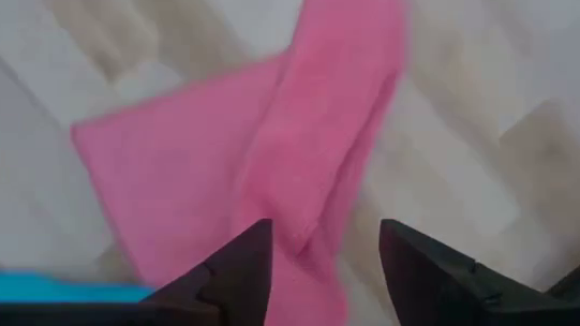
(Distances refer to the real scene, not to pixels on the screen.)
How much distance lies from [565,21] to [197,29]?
9.40 inches

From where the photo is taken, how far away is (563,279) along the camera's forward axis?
0.23 m

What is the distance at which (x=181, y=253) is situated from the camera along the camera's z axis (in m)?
0.23

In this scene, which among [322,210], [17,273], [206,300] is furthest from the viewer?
[17,273]

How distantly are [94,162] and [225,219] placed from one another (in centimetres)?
9.4

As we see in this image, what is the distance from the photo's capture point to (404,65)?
22.5 centimetres

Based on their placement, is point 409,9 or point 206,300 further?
point 409,9

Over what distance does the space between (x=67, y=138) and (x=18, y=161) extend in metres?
0.04

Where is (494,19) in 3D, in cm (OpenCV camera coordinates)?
(13.3, -9.3, 22.5)

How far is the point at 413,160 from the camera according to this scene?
23.0 centimetres

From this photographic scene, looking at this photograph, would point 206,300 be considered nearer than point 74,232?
Yes

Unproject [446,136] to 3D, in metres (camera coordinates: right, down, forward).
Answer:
(0.104, -0.017, 0.229)

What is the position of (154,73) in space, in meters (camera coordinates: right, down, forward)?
(-0.087, -0.057, 0.225)

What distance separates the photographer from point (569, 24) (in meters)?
0.23

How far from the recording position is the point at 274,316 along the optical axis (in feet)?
0.66

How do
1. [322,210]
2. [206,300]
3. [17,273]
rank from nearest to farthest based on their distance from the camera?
[206,300]
[322,210]
[17,273]

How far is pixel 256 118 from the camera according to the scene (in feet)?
0.73

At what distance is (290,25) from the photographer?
0.22 metres

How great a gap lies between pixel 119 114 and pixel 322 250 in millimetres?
156

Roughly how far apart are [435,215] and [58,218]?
0.25 m

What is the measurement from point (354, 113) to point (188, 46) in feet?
0.37

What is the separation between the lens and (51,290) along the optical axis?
0.729ft
